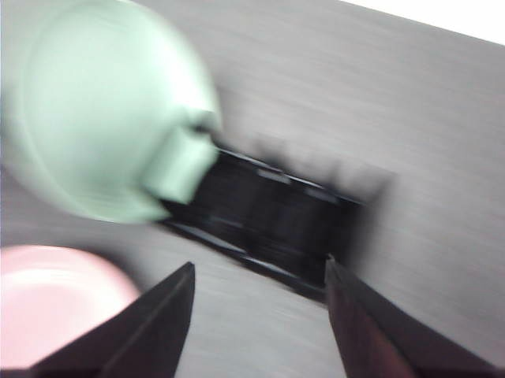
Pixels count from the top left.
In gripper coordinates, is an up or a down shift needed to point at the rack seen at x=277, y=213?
Down
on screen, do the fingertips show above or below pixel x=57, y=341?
Above
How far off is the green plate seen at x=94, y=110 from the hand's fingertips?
0.278 m
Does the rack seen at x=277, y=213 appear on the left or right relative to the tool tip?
Right
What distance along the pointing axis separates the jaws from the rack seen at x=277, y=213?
0.226 m
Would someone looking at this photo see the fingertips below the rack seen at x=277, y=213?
Yes
